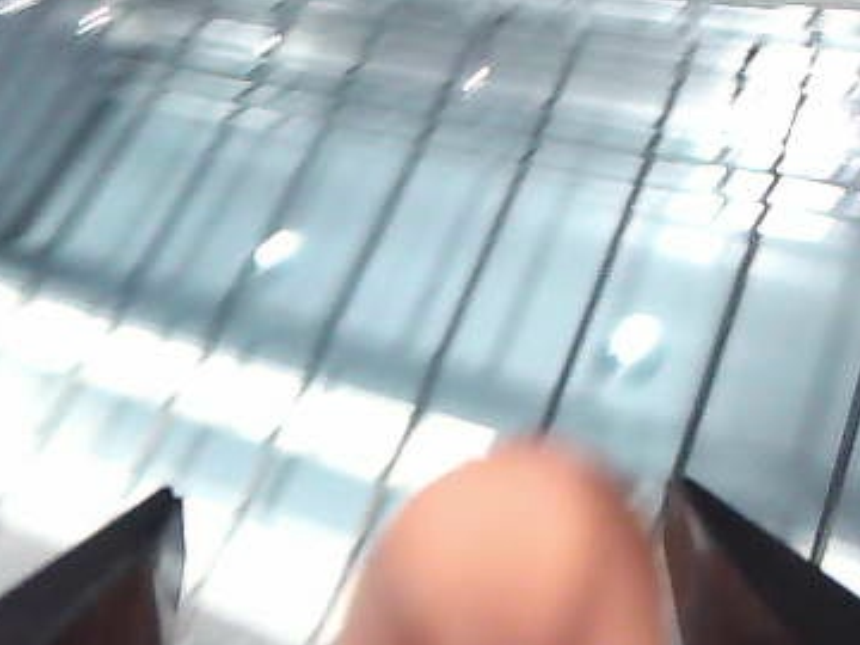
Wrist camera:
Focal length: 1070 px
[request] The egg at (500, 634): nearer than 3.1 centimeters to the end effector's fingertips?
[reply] yes
